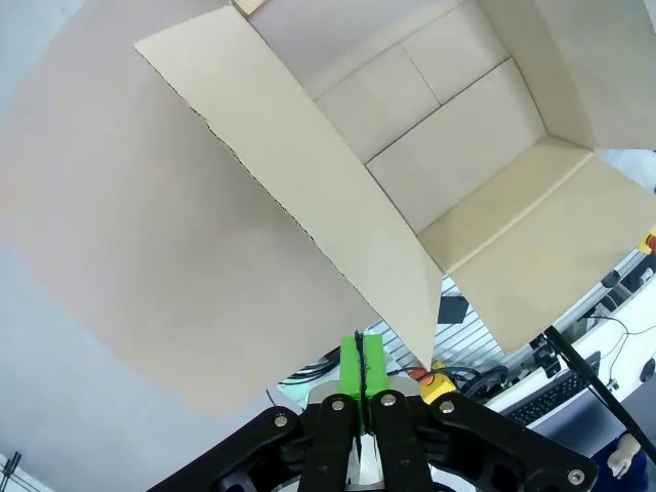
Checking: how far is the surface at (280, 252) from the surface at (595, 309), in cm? 86.9 centimetres
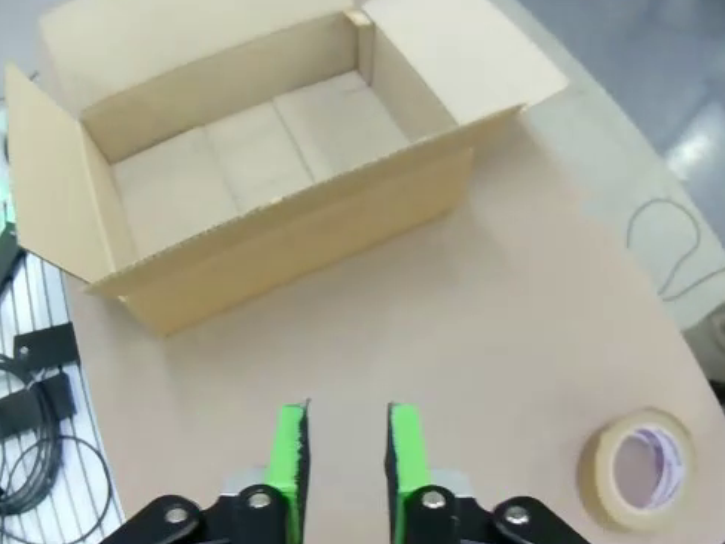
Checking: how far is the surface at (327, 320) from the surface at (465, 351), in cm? 13.9 centimetres
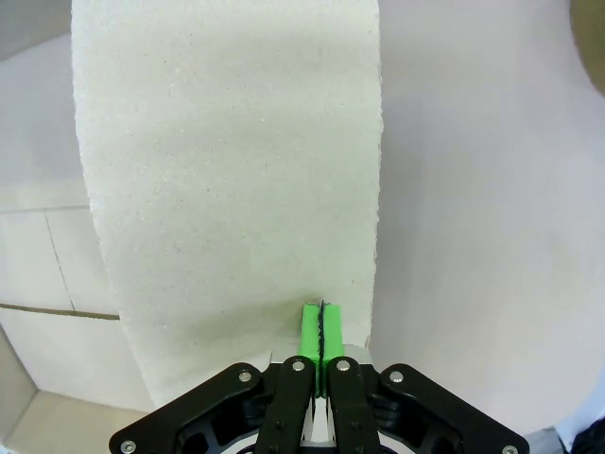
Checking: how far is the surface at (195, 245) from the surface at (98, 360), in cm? 22.7 centimetres
